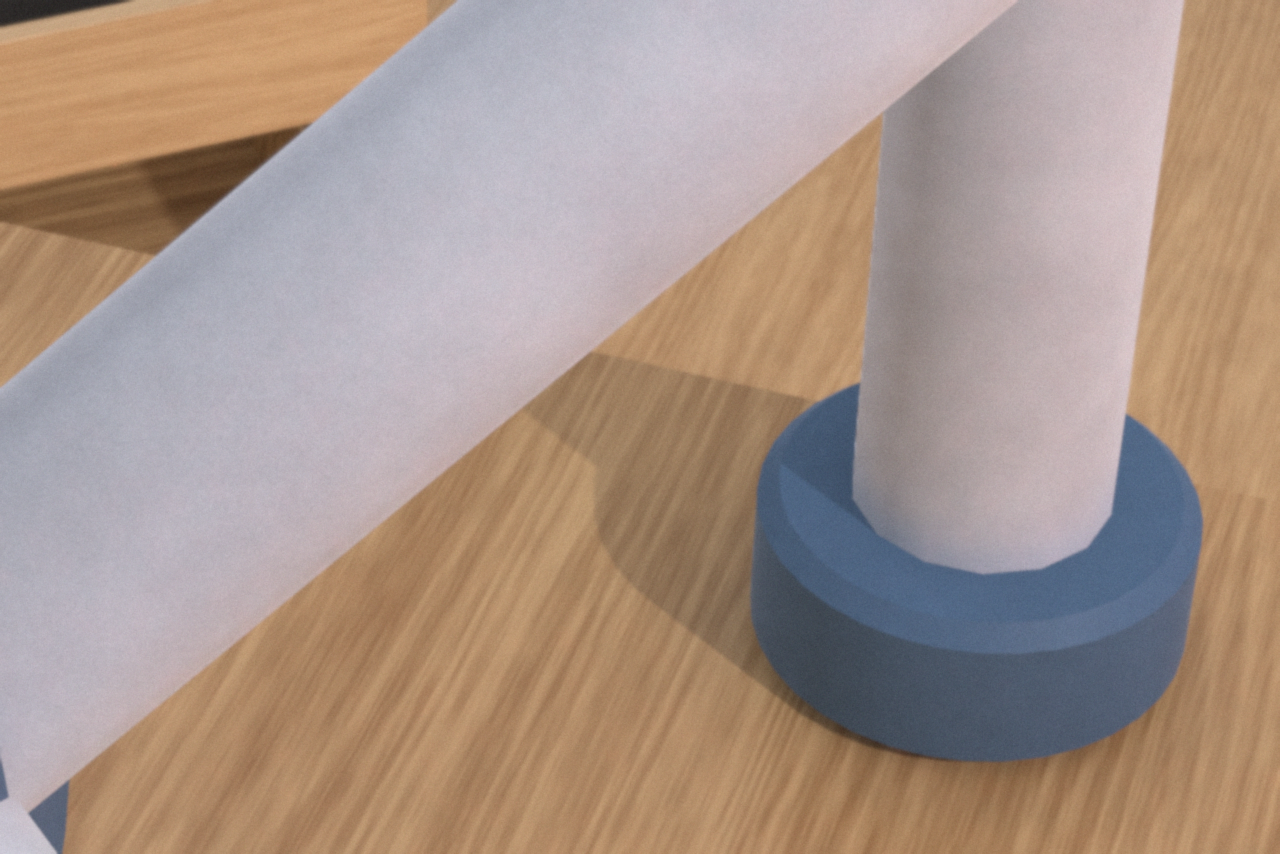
Along the viewing direction, how far away is point (872, 385), in m? A rough figure will do.
0.69 m
Does point (333, 34) lie farther from the camera than point (508, 294)?
yes
So how far away from us is point (828, 710) in this picture, in m? A rough figure will do.
0.71 m
Tell me how far into the scene point (11, 743) sits, measured from the camera. (in m) A rough figure will do.
0.53 m
